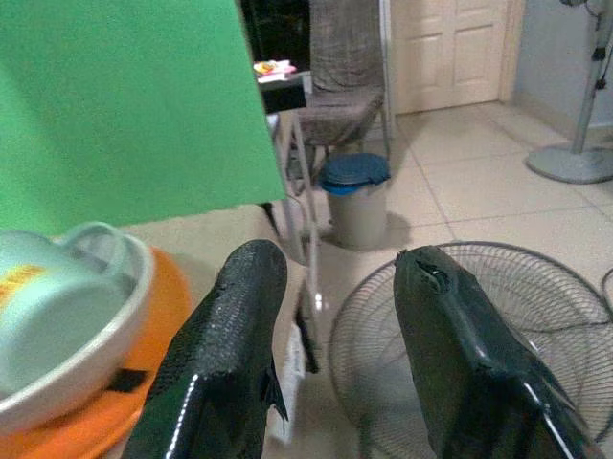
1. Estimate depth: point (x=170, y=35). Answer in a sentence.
The distance from the camera to point (x=170, y=35) is 357 mm.
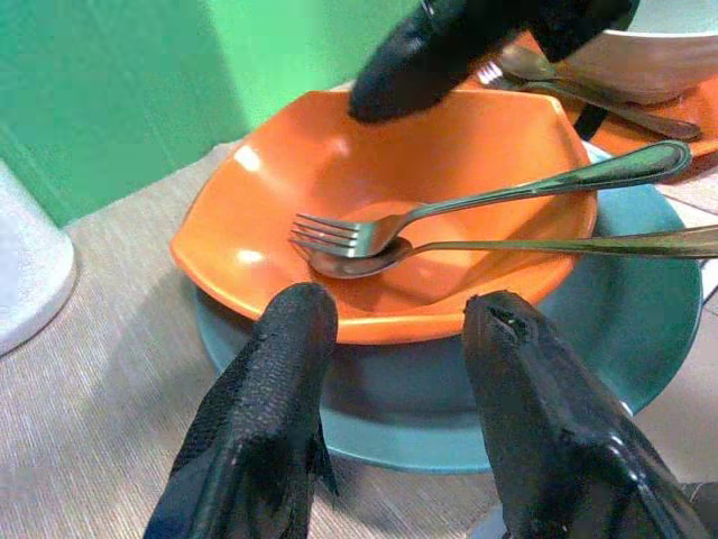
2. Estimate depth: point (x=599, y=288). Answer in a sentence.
The distance from the camera to point (x=599, y=288) is 208 mm.
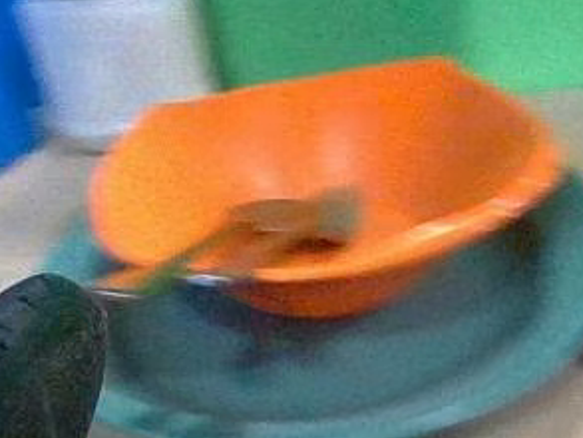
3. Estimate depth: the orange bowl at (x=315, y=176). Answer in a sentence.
The distance from the camera to the orange bowl at (x=315, y=176) is 396 mm.
